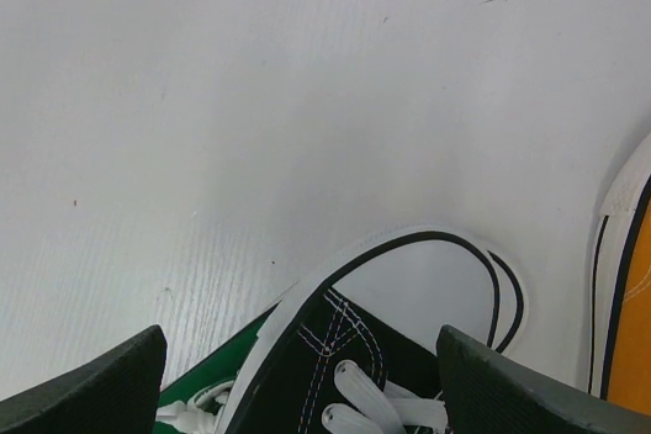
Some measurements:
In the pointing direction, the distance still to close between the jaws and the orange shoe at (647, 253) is 7.2 cm.
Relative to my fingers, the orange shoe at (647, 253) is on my right.
